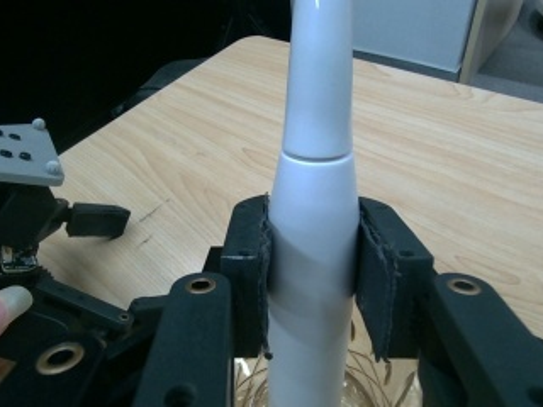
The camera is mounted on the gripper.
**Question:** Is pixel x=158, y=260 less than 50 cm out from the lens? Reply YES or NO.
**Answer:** YES

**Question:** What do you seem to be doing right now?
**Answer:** I seem to be holding a smooth, slender object upright between my gripper's jaws.

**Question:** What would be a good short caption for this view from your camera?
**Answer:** Black gripper holding a white cylindrical object

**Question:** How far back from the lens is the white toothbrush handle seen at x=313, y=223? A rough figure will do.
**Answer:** Approximately 8 cm

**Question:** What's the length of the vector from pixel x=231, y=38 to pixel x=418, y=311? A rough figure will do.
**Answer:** Approximately 140 cm

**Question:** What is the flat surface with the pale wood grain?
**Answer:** It looks like a wooden tabletop.

